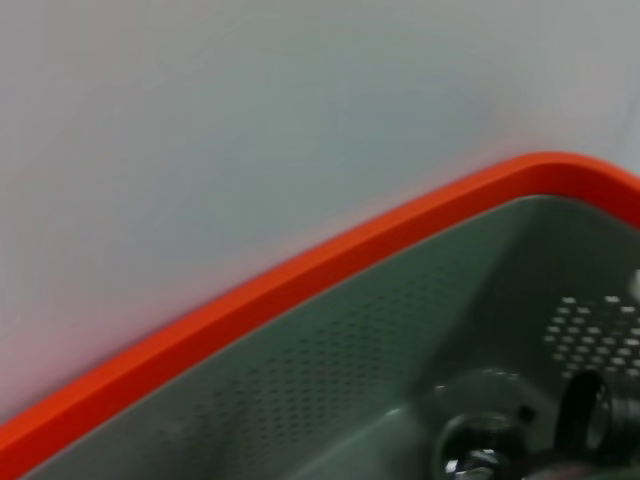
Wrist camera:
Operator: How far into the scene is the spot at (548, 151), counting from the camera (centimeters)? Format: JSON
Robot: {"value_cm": 33.0}
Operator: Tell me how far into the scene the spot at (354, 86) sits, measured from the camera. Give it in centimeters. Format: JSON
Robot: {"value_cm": 23.8}
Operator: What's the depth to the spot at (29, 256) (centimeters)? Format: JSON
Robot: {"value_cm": 20.5}
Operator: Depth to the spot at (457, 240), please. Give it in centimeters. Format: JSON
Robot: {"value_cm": 32.9}
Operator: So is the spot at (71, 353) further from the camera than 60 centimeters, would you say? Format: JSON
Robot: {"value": false}
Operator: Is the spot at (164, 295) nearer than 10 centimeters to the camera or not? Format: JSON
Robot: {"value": false}
